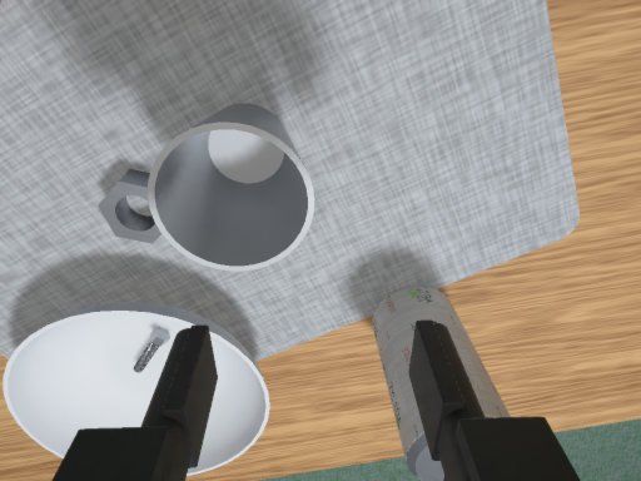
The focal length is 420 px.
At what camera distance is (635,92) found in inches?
10.19

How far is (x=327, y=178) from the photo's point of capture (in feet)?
0.900

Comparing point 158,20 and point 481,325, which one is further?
point 481,325

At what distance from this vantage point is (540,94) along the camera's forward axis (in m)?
0.255

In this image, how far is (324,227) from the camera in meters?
0.293

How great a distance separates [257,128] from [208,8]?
0.095 m

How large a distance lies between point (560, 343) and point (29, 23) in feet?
1.459

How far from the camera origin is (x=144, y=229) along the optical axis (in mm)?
263

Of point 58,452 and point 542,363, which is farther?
point 542,363

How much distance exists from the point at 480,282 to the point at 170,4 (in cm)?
27.9

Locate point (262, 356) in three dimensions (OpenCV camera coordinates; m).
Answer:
(-0.049, 0.098, 0.354)

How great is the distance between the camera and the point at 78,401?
0.342 meters

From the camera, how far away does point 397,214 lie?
292 millimetres

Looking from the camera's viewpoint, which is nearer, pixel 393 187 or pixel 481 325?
pixel 393 187

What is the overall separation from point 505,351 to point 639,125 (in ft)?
0.669

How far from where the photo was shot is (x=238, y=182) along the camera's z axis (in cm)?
26.7

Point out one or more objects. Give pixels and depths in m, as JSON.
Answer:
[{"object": "can", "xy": [396, 358], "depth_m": 0.278}, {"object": "bowl", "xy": [109, 387], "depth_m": 0.353}, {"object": "nut", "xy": [123, 212], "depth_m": 0.265}, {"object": "cup", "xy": [232, 191], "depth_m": 0.257}, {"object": "bolt", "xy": [152, 348], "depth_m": 0.322}]

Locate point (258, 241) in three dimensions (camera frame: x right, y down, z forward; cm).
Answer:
(-3.3, 0.0, 22.1)
